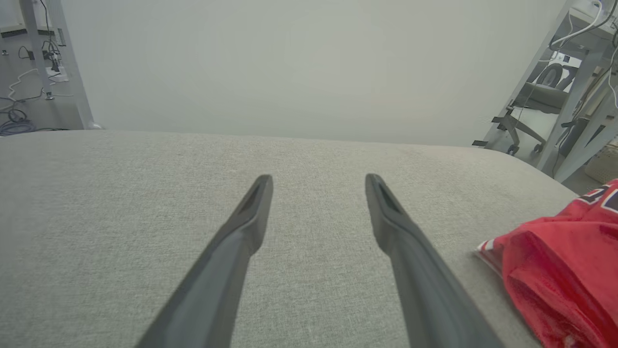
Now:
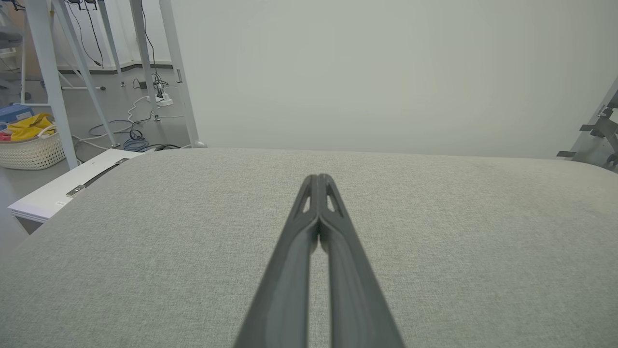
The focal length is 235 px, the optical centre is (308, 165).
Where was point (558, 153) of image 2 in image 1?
[473, 142]
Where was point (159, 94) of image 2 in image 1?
[54, 67]
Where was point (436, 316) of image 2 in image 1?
[364, 327]
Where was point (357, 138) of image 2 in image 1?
[290, 124]
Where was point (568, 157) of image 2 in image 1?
[481, 146]
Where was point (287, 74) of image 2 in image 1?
[207, 45]
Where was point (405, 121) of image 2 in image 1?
[339, 107]
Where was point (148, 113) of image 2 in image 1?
[38, 90]
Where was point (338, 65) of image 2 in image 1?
[267, 39]
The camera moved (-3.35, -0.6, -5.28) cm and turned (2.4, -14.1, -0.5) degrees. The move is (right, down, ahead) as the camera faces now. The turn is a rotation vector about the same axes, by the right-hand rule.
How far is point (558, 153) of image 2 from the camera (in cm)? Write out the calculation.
Match in image 1: (473, 142)
Lens distortion: too large to triangulate
Estimated depth ≈ 71.0 cm
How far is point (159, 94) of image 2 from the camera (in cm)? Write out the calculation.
Match in image 1: (54, 67)
Lens distortion: too large to triangulate
Estimated depth ≈ 177.2 cm
